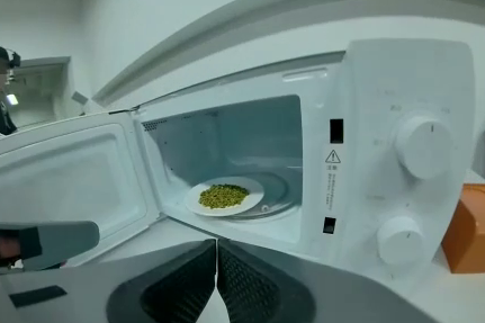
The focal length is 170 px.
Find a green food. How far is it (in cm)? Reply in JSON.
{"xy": [223, 195], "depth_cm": 31.9}
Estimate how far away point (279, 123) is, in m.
0.425
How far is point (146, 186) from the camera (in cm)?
33.1
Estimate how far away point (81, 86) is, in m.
1.813
